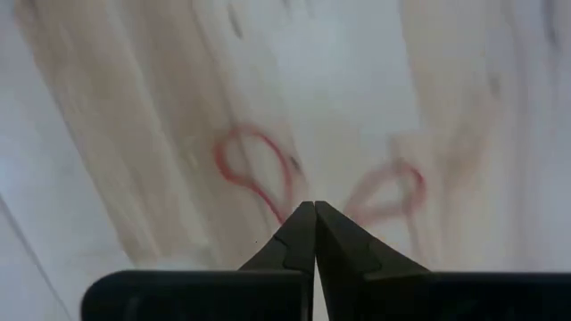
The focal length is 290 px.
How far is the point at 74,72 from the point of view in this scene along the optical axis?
136mm

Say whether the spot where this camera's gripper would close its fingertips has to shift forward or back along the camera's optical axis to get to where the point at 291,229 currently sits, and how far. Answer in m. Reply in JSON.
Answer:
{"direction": "back", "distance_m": 0.029}

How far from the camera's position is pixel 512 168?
0.172 m

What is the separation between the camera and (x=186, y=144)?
0.149m

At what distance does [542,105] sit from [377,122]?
0.099 metres

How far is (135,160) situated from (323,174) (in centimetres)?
9.9

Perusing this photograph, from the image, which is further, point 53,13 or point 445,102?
point 445,102

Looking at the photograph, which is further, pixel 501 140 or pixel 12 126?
pixel 501 140

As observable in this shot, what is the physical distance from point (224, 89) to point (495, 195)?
0.171m

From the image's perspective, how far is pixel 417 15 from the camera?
0.147m

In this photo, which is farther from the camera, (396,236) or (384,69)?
(396,236)

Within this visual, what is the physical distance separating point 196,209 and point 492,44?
0.182 metres

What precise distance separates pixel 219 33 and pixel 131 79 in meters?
0.048

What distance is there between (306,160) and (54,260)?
145mm

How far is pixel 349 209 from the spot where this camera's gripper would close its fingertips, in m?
0.063

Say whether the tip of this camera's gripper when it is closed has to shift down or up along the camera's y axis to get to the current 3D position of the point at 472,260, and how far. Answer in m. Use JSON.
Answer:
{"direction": "down", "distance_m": 0.044}

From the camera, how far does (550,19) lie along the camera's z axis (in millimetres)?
155

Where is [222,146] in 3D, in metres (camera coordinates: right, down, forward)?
(-0.033, -0.009, 0.151)

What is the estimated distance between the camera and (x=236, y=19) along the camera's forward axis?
0.139 metres

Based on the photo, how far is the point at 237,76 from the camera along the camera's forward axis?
144 mm

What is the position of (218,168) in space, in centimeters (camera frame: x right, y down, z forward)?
(-3.6, 0.3, 15.3)

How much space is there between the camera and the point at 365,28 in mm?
146

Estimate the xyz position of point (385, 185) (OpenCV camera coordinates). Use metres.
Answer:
(0.057, 0.012, 0.165)

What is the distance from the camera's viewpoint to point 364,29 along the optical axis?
5.75 inches

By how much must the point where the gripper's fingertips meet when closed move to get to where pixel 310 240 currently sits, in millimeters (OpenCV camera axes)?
(-5, 1, -35)
